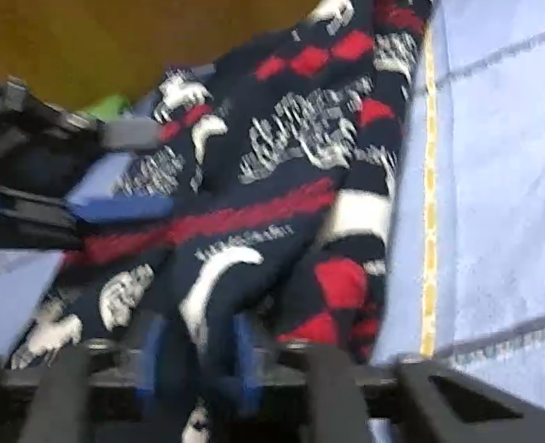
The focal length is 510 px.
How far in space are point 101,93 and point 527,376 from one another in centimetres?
65.2

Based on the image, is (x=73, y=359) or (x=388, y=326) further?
(x=388, y=326)

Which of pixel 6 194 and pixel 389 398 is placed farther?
pixel 6 194

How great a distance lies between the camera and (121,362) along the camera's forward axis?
97 millimetres

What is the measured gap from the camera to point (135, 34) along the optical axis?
603 millimetres

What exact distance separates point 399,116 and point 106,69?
501 millimetres

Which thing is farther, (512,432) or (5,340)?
(5,340)

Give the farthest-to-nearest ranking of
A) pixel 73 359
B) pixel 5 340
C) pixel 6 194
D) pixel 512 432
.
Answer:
pixel 5 340, pixel 6 194, pixel 73 359, pixel 512 432

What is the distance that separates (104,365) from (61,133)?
155 mm

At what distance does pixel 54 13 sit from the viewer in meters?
0.597

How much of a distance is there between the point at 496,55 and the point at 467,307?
0.152m

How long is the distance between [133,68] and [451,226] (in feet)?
1.767

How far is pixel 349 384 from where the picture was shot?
0.085 metres

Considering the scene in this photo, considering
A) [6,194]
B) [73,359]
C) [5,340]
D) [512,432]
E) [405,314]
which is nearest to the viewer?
[512,432]

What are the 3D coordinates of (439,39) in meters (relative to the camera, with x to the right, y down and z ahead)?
(0.107, -0.112, 0.304)

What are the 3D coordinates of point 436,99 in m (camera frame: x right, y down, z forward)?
(0.087, -0.062, 0.261)

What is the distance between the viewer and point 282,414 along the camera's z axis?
95 millimetres

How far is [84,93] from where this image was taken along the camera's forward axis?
674 millimetres

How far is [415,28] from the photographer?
31.9cm

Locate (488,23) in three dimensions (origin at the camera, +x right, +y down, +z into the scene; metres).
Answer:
(0.132, -0.114, 0.278)

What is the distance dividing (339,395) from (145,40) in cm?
60.6

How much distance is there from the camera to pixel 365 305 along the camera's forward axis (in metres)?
0.182

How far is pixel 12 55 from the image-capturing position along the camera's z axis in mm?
644
